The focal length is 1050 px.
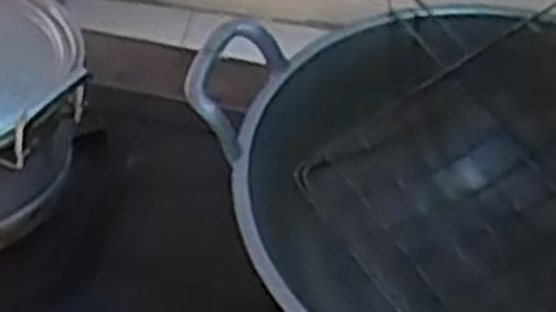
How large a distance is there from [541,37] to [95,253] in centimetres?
37.3

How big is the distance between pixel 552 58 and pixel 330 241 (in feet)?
0.749

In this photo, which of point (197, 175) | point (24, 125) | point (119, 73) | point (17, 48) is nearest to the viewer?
point (24, 125)

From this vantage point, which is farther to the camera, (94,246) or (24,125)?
(94,246)

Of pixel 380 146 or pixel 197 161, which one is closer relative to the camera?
pixel 380 146

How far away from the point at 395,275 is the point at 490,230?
2.97 inches

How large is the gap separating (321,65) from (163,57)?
1.550 feet

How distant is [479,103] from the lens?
784mm

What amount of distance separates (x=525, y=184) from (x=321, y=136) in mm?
150

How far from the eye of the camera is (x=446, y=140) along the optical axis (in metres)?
0.782

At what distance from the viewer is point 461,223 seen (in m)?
0.750

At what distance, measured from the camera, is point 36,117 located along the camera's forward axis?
668 mm

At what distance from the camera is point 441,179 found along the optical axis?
0.771m

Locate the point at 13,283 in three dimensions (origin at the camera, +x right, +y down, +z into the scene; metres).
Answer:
(-0.196, 0.095, 0.770)

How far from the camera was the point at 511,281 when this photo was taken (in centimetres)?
73.2

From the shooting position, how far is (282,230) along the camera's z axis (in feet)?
2.337

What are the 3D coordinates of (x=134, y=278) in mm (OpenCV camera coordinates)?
(-106, 91, 773)

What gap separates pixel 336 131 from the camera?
77.6cm

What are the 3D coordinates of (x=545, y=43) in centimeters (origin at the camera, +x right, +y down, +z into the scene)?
(20.4, -8.6, 80.3)

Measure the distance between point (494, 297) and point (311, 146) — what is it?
0.544 feet

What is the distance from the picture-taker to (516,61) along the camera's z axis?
800mm

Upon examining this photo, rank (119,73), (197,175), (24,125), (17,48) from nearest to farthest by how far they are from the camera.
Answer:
(24,125) → (17,48) → (197,175) → (119,73)

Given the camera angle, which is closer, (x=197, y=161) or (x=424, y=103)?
(x=424, y=103)
